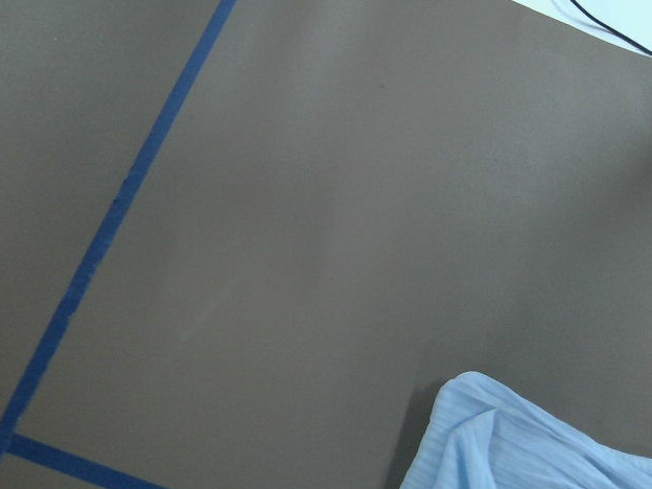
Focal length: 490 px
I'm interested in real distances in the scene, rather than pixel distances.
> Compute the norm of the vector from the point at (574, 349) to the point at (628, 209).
I'd say 11.1 centimetres.
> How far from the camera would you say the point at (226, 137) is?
Approximately 30.8 centimetres.
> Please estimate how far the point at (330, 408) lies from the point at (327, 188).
Straight line: 13.3 centimetres.
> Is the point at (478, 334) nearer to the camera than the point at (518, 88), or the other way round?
That's the point at (478, 334).
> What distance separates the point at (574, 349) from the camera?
Roughly 30.4 centimetres.
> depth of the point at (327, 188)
That's 30.9 centimetres.
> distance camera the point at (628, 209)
Maybe 33.7 centimetres.
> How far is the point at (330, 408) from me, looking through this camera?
That's 27.4 centimetres.
